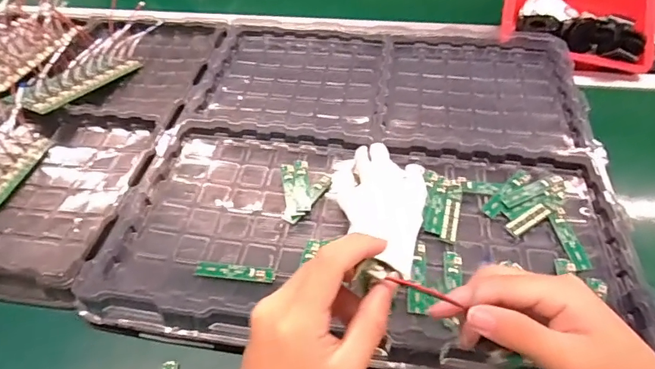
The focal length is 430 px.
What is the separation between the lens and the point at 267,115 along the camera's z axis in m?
0.624

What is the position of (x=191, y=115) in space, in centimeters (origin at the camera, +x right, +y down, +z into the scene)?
(-19.2, -9.8, 60.2)

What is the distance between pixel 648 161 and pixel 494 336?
706mm

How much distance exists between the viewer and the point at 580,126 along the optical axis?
563 mm

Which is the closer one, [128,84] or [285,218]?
[285,218]

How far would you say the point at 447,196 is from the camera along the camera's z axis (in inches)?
20.25

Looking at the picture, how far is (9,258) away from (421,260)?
0.474 meters

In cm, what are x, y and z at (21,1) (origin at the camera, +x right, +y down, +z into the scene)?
(-54.8, -32.7, 75.6)

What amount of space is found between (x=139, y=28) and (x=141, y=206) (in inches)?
17.98

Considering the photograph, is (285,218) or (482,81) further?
(482,81)

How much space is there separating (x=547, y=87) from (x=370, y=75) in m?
0.271

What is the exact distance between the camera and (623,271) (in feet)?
1.424

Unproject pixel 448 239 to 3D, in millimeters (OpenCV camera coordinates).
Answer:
(136, 62, 482)

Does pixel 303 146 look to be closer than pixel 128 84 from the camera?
Yes

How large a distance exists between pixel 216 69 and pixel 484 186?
43.7 centimetres

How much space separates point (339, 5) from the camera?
137.4cm

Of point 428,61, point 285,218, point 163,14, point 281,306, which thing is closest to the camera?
point 281,306

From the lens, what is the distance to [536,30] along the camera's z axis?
2.385ft

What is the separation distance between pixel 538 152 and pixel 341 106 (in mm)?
276

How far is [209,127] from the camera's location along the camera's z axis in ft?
1.954

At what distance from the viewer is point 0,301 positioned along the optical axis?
18.76 inches

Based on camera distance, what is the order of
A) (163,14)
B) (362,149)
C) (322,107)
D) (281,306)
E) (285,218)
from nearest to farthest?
1. (281,306)
2. (285,218)
3. (362,149)
4. (322,107)
5. (163,14)

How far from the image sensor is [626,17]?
2.424ft
